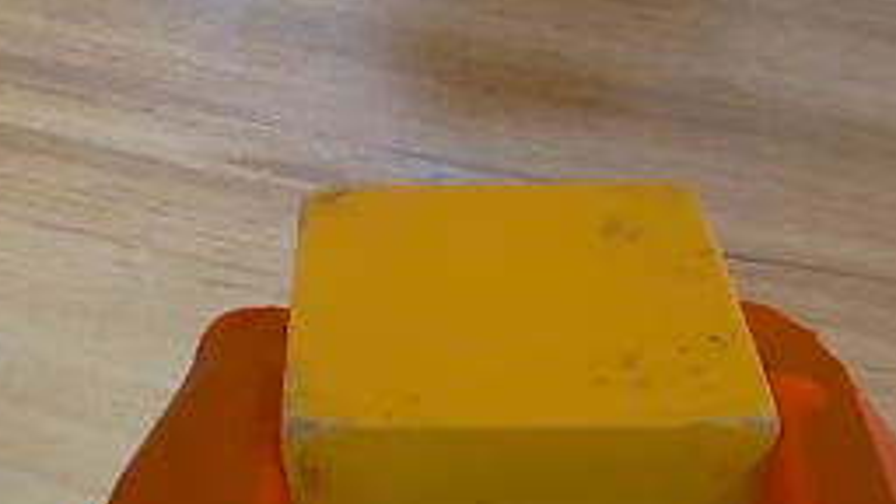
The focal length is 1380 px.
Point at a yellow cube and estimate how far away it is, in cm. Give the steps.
Pixel: (530, 407)
Edge pixels: (285, 439), (771, 439)
Size in pixels = 771 - 285 = 486 px
Physical size: about 4.2 cm
Distance from the camera = focal length * physical size / size in pixels = 1380 * 4.2 / 486 = 11.9 cm
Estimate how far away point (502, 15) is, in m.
0.201
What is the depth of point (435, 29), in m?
0.202
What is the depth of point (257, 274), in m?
0.221
